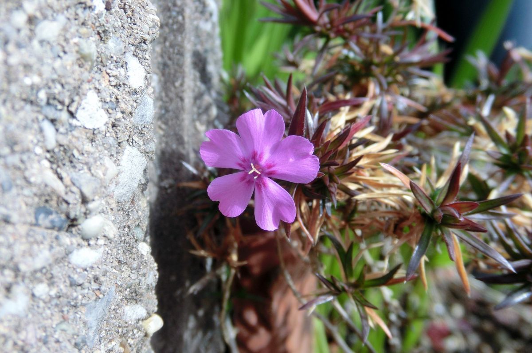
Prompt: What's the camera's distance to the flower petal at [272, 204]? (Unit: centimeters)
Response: The flower petal at [272, 204] sits about 8.6 cm away.

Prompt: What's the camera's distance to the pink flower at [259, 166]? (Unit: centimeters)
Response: The pink flower at [259, 166] sits about 8.7 cm away.

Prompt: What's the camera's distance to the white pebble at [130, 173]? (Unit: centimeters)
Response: The white pebble at [130, 173] sits about 8.6 cm away.

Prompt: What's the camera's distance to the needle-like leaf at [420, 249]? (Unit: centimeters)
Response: The needle-like leaf at [420, 249] sits about 9.5 cm away.

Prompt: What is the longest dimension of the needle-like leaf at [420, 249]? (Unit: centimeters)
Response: It's 1.2 cm long.

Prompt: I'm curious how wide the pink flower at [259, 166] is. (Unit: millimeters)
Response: 19 mm wide.

